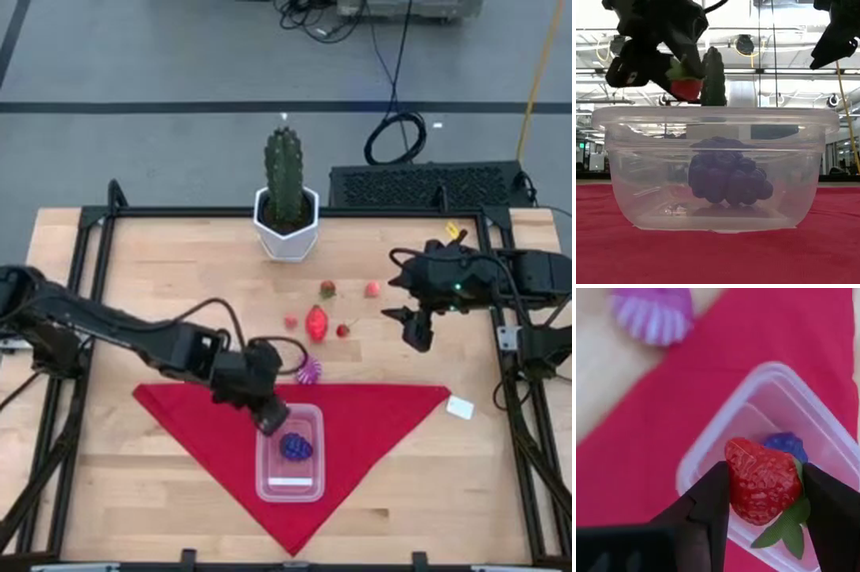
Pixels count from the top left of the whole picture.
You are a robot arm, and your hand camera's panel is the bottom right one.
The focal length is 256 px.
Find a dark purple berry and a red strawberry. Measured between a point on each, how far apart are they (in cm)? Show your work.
Dark purple berry: at (786, 442), depth ≈ 21.9 cm
Red strawberry: at (761, 481), depth ≈ 9.4 cm
Difference across the image ≈ 3.0 cm
Depth difference = 21.9 − 9.4 = 12.5 cm
Straight-line distance = √(difference across the image² + depth difference²) = √(3.0² + 12.5²) = 12.9 cm
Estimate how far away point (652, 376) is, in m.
0.189
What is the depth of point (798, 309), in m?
0.255
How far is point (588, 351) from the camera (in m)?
0.176
